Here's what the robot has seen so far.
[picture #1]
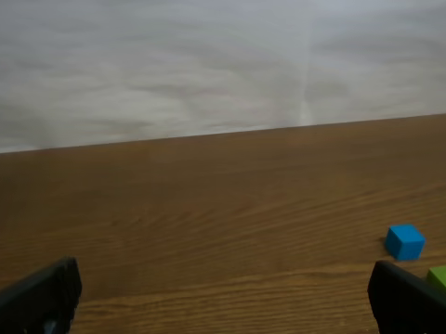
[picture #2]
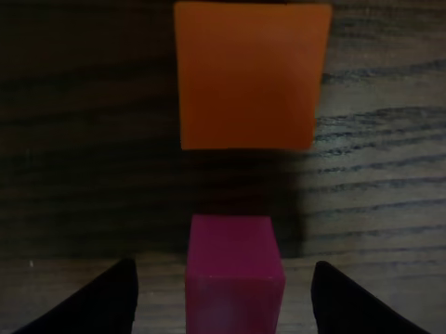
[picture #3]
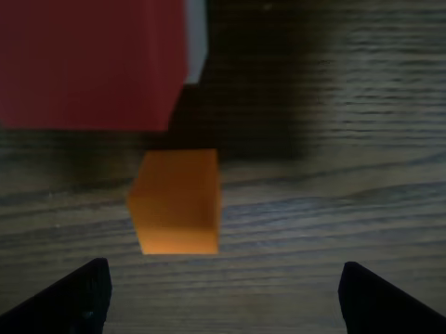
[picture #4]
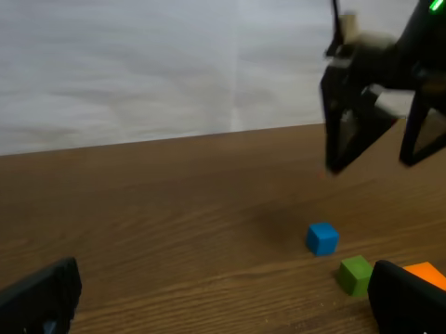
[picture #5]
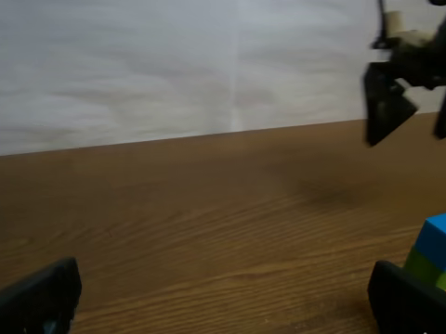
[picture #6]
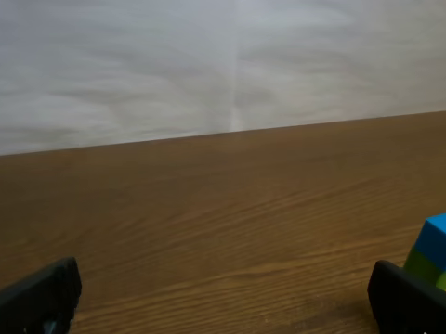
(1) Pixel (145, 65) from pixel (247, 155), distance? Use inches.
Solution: Approximately 10.2 inches
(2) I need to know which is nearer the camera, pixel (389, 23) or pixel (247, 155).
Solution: Pixel (247, 155)
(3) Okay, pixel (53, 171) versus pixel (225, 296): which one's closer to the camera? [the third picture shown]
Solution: Pixel (53, 171)
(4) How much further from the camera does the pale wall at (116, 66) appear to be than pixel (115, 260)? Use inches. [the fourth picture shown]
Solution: Approximately 8.3 inches
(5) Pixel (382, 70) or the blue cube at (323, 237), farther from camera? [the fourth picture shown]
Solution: The blue cube at (323, 237)
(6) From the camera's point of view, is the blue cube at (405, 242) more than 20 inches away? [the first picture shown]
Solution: Nope
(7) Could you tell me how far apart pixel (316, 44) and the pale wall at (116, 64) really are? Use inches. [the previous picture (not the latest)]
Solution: Approximately 16.5 inches
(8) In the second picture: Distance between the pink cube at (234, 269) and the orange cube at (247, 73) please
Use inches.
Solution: Approximately 1.9 inches
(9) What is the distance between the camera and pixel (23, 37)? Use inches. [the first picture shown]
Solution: Approximately 20.1 inches
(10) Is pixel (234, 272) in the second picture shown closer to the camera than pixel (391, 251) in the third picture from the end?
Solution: Yep
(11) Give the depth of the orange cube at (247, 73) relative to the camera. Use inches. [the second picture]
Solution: Approximately 2.2 inches
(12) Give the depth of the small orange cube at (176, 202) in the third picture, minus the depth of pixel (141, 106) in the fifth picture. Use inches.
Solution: -20.2 inches
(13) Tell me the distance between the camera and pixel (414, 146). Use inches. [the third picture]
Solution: Approximately 4.1 inches
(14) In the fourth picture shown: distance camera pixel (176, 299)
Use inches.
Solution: Approximately 11.7 inches
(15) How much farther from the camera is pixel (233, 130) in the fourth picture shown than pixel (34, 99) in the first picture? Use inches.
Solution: 5.1 inches
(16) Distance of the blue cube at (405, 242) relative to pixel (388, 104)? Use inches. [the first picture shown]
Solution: Approximately 18.0 inches
